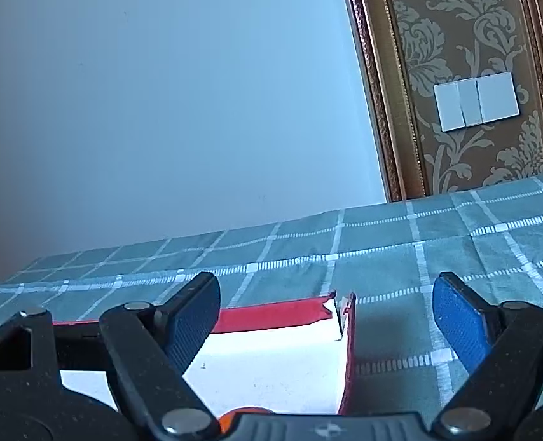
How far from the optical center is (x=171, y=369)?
0.244 feet

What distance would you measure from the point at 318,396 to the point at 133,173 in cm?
70.5

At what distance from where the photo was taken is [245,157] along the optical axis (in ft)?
2.87

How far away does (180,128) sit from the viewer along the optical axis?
0.86 meters

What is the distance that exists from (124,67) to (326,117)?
394 mm

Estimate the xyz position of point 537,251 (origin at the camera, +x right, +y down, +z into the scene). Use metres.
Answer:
(0.226, 0.032, 0.363)

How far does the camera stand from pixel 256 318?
332 millimetres

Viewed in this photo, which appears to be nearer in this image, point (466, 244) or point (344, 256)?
point (466, 244)

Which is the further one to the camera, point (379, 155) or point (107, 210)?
point (107, 210)

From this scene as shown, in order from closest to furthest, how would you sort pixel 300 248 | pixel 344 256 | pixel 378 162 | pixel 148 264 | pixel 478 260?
pixel 478 260
pixel 344 256
pixel 300 248
pixel 148 264
pixel 378 162

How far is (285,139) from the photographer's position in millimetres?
867

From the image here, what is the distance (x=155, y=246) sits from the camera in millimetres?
687

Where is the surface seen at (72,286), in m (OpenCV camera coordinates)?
(-0.259, 0.089, 0.578)

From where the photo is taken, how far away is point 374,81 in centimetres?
77.2

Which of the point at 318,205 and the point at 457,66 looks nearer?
the point at 457,66

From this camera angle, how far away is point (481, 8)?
2.510ft

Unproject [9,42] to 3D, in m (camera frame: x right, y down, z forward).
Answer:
(-0.546, -0.342, 0.817)

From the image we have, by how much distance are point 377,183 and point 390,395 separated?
0.67m

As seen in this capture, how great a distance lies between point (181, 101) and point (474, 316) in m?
0.82

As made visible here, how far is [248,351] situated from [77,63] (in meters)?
0.73

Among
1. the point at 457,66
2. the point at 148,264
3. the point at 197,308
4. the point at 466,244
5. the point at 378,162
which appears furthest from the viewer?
the point at 378,162

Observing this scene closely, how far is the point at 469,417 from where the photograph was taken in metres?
0.06

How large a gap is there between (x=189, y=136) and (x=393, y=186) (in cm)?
38.1
